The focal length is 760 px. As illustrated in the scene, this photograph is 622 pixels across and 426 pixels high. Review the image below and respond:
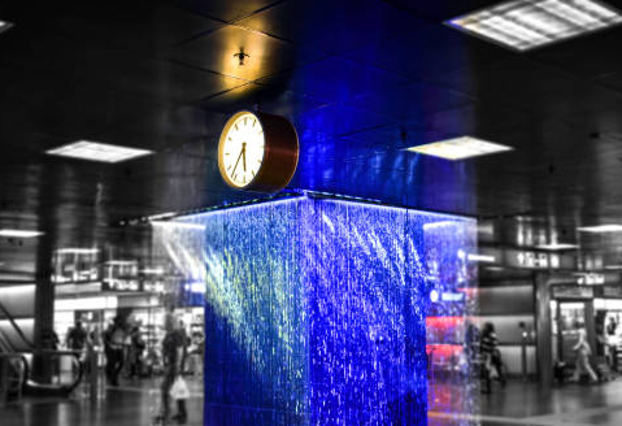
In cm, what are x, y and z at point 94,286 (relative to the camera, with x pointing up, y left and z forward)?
(-246, 725, 2573)

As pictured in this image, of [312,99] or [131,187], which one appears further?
[131,187]

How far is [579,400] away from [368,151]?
10074 millimetres

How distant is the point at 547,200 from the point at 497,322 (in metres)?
14.5

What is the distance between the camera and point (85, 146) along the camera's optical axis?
720cm

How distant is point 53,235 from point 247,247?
19.1 feet

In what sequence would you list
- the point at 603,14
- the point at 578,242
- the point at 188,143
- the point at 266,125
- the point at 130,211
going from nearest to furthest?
the point at 603,14, the point at 266,125, the point at 188,143, the point at 130,211, the point at 578,242

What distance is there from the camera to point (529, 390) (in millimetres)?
17783

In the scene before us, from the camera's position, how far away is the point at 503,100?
584 centimetres

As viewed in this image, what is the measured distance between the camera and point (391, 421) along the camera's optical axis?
8.34m

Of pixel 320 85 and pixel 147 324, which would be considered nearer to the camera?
pixel 320 85

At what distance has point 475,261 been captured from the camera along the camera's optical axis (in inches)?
605

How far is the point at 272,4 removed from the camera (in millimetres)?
4118

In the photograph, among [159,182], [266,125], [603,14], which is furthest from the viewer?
[159,182]

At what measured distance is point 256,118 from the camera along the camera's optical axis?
522 cm

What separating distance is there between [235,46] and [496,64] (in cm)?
173

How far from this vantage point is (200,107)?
6.02 metres

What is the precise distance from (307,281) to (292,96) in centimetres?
257

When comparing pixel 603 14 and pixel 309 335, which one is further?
pixel 309 335

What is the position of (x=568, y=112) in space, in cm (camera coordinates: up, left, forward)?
(82, -209, 615)

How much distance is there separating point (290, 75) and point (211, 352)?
178 inches

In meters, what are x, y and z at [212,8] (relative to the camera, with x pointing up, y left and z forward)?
(1.11, 0.53, 4.17)

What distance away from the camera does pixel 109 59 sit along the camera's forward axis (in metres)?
4.93
